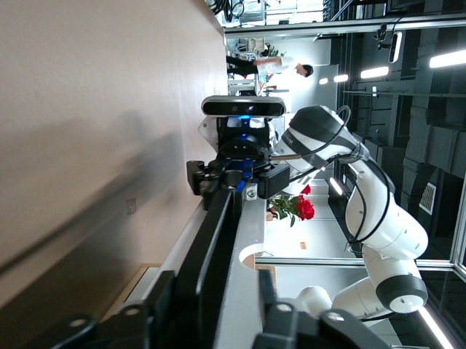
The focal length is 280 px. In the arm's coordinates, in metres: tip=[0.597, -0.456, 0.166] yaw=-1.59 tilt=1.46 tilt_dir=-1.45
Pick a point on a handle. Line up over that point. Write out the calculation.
Handle: pixel (211, 248)
Where the gripper would land: left of the image
Error right in the image ≈ 0.009 m
Error up in the image ≈ 0.019 m
Image right, in the arm's axes = (cos(yaw), sin(yaw)) = (cos(-1.59), sin(-1.59)) = (-0.019, -1.000)
Image up, in the arm's axes = (-sin(yaw), cos(yaw)) = (1.000, -0.019)
Move = error right × image right + error up × image up = 0.009 × (-0.019, -1.000) + 0.019 × (1.000, -0.019) = (0.019, -0.009) m
New position = tip + move = (0.597, -0.456) + (0.019, -0.009) = (0.616, -0.465) m
Length of the move = √(0.019² + (-0.009)²) = 0.021 m
Already lined up (within 0.02 m)? 0.021 ≥ 0.02, so no
